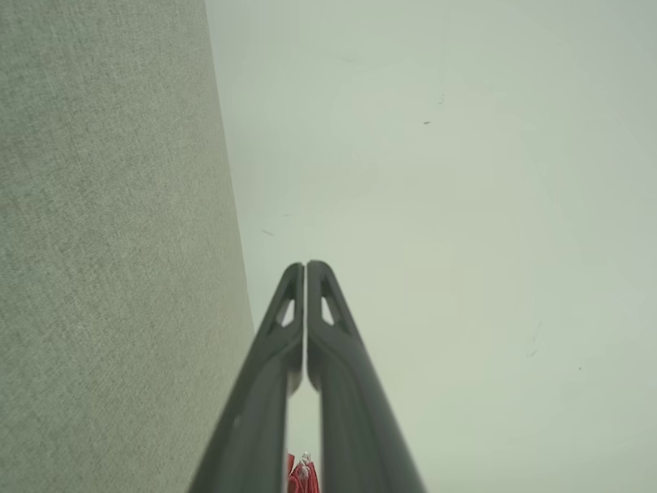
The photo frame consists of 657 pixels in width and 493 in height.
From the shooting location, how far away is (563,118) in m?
0.414

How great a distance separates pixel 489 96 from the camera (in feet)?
1.369

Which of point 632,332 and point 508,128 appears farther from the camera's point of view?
point 632,332

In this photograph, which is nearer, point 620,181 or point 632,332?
point 620,181

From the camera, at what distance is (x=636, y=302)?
48.2cm

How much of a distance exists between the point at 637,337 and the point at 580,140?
27.5 centimetres

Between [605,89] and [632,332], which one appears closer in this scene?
[605,89]

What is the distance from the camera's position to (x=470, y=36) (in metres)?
0.401

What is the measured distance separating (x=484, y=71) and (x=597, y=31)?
0.340 feet

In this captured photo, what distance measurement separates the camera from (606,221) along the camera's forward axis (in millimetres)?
445

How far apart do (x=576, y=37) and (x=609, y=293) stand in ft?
0.948

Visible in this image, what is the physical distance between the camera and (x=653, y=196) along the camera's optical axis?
1.417 ft

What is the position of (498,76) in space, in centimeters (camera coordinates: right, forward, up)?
(17.0, 41.0, 17.1)

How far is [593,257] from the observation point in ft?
1.518

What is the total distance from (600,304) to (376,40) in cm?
40.6

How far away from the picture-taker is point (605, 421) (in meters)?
0.583

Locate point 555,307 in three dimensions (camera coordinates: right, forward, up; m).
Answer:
(0.281, 0.498, -0.075)

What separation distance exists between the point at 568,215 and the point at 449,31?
0.235 meters

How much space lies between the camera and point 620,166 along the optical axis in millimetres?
424

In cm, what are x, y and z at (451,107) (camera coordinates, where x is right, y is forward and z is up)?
(12.9, 42.6, 14.5)

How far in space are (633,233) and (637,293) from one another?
82 mm
